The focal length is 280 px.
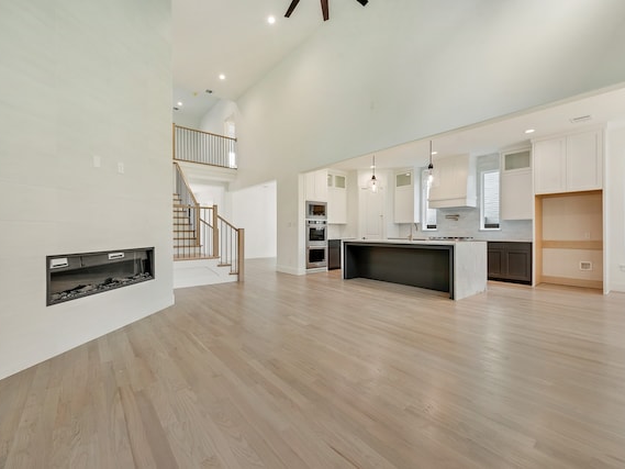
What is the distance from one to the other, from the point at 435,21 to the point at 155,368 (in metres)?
5.58

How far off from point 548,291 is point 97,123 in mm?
7214

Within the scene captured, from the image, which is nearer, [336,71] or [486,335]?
[486,335]

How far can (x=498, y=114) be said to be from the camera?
3.61m

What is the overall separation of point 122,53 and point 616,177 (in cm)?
796

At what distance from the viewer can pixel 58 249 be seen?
2.45m

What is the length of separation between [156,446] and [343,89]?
6.05 metres

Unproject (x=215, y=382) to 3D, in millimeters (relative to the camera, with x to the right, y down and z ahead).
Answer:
(-681, 1035, 1920)

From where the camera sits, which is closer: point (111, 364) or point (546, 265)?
point (111, 364)

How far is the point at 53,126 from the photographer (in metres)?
2.41

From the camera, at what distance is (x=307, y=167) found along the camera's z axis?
6.53 metres

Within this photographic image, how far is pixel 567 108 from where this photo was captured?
167 inches

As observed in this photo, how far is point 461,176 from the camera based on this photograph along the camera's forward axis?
6781 millimetres

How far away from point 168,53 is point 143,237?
8.95ft

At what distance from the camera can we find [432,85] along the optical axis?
423cm

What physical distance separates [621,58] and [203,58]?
7.68m

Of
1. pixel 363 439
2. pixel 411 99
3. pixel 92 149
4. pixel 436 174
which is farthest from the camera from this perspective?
pixel 436 174

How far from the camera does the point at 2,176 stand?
2.03 metres

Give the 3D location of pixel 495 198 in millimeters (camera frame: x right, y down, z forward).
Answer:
(4279, -853, 6776)

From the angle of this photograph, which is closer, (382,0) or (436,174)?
(382,0)

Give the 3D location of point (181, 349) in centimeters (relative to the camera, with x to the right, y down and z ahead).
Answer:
(-119, 104, 247)

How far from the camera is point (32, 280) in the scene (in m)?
2.22

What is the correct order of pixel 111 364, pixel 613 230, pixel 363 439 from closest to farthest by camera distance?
pixel 363 439
pixel 111 364
pixel 613 230
